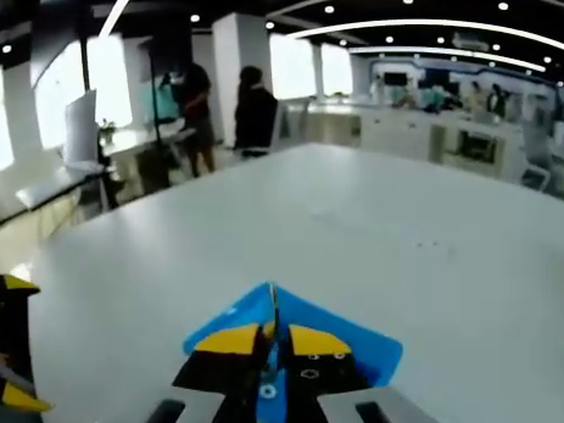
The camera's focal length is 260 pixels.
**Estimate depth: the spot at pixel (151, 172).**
2.3 meters.

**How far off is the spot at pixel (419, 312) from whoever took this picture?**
0.3 meters.

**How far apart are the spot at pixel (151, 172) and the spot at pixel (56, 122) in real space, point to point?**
2.3 meters.

